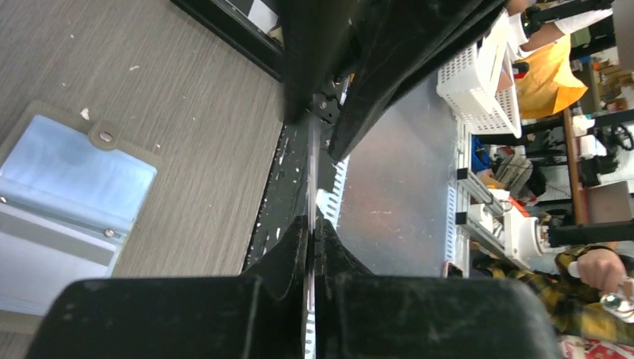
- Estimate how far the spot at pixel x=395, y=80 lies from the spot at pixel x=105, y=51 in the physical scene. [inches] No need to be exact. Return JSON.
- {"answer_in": 12}
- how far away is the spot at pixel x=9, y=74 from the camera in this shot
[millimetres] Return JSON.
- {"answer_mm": 247}
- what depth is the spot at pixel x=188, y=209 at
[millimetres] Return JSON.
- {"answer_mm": 329}
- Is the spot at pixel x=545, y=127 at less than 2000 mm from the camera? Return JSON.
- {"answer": false}
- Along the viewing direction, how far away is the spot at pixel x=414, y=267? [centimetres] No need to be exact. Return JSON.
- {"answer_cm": 61}
